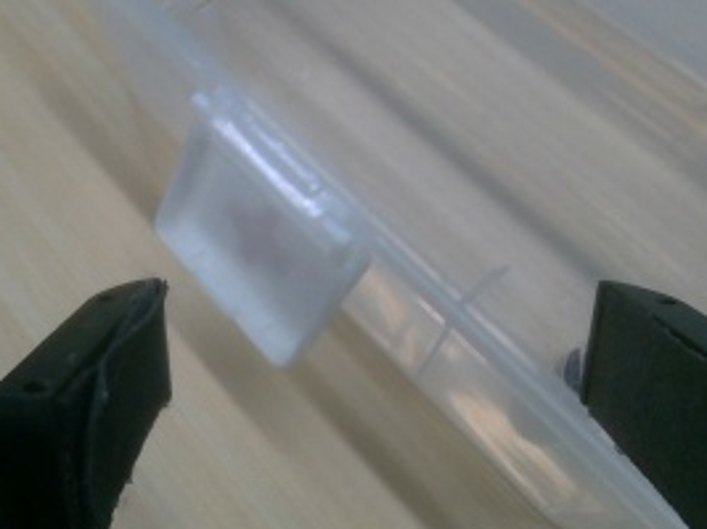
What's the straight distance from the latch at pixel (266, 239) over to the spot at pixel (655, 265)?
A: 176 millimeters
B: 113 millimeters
A
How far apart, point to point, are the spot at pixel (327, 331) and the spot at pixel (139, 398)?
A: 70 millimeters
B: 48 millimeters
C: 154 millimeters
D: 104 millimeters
C
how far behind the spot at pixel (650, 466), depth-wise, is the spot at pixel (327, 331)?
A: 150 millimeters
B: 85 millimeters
A
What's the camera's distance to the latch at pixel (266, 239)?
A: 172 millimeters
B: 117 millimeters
A
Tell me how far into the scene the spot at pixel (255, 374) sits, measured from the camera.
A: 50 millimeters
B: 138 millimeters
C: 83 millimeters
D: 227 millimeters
D
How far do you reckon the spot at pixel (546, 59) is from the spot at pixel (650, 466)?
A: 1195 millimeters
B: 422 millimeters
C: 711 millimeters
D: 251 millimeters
D
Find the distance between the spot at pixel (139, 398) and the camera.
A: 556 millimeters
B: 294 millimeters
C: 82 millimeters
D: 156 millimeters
C
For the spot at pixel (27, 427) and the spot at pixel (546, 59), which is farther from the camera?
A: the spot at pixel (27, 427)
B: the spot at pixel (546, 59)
B
